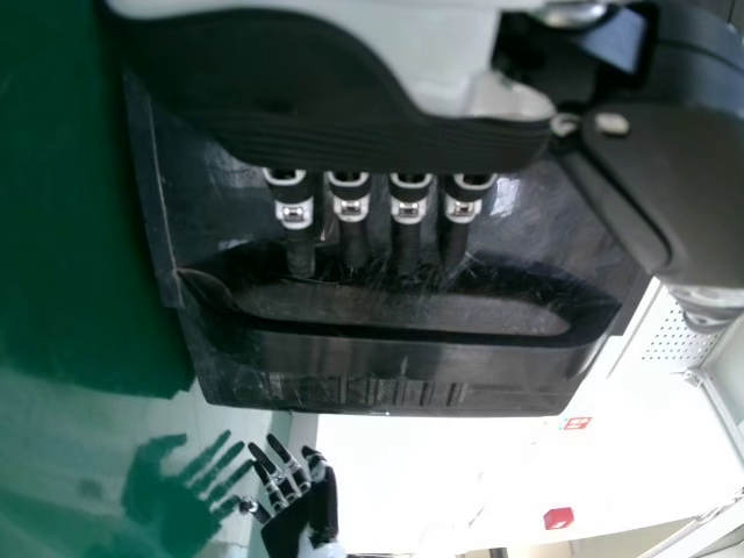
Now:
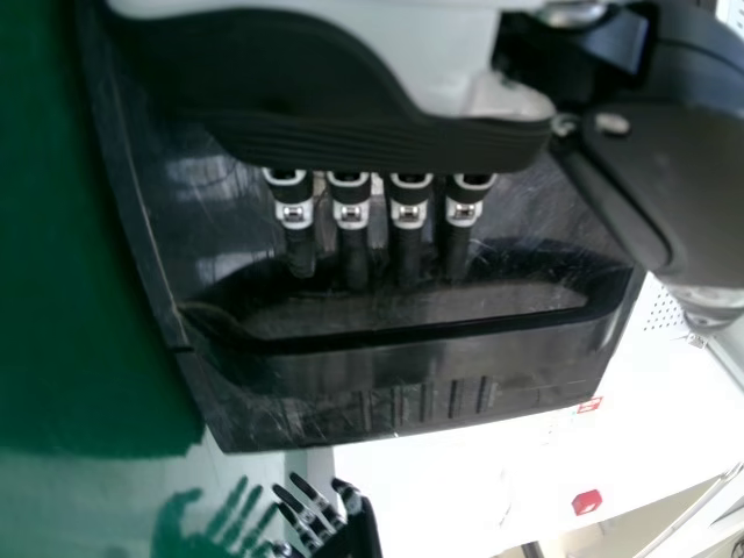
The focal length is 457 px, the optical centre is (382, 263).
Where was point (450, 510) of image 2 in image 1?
[423, 501]
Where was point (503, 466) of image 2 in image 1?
[482, 468]
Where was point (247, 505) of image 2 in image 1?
[224, 458]
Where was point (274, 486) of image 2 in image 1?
[250, 444]
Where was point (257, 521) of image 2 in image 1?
[230, 474]
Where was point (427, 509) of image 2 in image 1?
[401, 496]
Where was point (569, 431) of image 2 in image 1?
[552, 445]
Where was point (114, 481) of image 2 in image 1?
[99, 411]
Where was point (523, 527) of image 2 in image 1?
[492, 529]
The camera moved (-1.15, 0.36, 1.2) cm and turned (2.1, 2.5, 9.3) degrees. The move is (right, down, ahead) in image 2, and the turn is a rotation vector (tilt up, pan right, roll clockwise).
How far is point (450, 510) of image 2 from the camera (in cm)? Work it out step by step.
Match in image 1: (423, 501)
Lens distortion: too large to triangulate
Depth by eye: about 102.6 cm
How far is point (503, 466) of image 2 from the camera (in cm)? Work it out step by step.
Match in image 1: (482, 468)
Lens distortion: too large to triangulate
Depth by eye: about 97.4 cm
